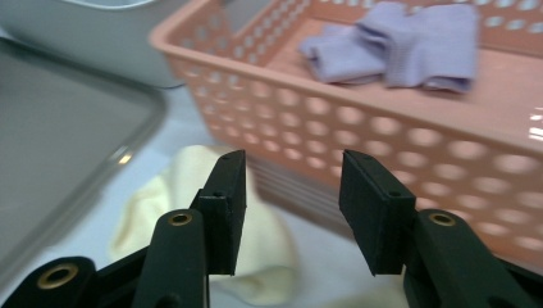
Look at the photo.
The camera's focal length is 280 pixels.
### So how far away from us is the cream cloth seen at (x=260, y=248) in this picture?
About 0.136 meters.

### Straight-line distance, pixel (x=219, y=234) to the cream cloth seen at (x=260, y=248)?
Estimated: 0.068 meters.

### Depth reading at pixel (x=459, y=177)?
I'd say 0.115 meters.

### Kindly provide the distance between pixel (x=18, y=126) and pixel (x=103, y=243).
Roughly 0.160 meters.

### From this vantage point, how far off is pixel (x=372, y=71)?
That's 0.220 meters.

